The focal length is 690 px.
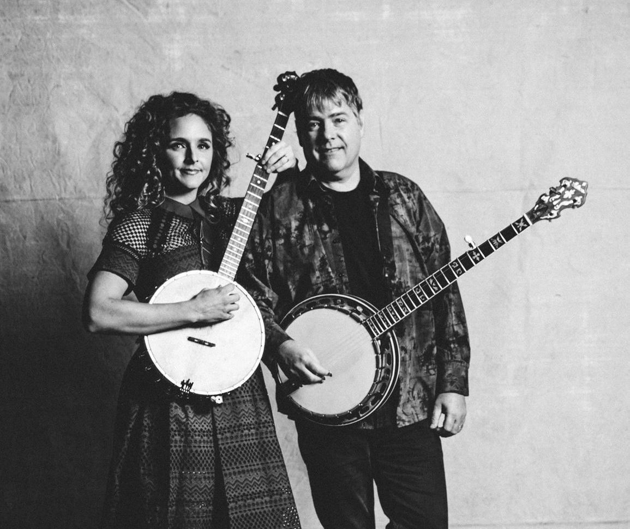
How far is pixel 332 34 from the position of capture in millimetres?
3279

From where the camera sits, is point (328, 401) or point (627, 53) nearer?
point (328, 401)

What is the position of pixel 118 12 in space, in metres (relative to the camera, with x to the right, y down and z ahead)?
(-0.93, -1.19, 3.29)

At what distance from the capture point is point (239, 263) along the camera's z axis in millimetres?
2180

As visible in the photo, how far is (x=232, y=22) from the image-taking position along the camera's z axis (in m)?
3.29

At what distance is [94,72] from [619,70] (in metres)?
2.50

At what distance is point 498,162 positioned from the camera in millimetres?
3299

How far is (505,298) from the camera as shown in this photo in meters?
3.32

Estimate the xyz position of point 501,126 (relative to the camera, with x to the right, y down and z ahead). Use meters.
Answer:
(0.89, -0.65, 3.29)

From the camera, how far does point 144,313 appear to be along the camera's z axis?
1.96m

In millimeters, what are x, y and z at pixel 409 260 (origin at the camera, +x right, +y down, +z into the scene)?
(302, -13, 2221)

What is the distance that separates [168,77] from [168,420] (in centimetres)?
190

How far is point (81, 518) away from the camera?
3.41m

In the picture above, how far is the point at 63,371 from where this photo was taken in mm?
3391

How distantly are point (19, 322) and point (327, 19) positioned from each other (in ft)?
6.80

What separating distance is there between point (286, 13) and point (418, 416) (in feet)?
6.74

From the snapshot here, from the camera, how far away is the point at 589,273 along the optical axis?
3.31m

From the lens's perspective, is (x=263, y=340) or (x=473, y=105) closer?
(x=263, y=340)

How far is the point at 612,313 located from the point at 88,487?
2.68m

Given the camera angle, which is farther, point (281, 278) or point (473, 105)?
point (473, 105)

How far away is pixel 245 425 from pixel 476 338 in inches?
63.5
